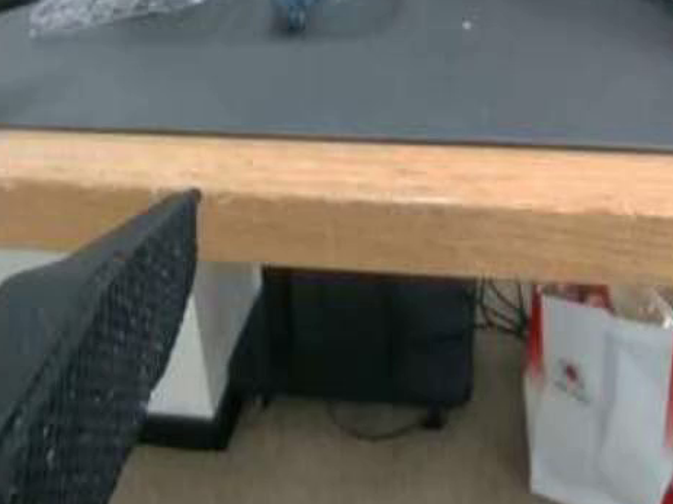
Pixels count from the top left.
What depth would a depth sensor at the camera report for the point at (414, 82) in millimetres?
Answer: Around 292 millimeters.
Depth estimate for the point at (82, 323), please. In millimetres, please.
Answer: Around 95 millimeters.
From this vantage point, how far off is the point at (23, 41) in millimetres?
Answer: Around 359 millimeters.
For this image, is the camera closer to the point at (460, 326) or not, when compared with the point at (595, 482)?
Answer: Nope.
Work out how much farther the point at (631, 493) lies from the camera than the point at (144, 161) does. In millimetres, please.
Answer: Around 784 millimeters.
